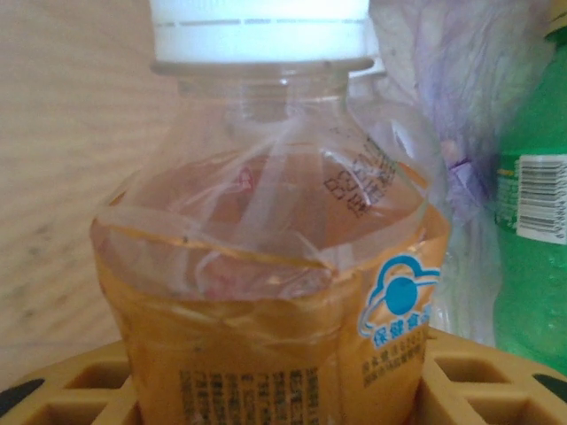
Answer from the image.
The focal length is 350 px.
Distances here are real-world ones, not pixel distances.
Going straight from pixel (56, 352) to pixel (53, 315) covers 3.3 centimeters.
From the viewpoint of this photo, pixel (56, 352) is 25.2 centimeters away.
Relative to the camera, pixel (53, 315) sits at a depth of 24.1 centimeters.
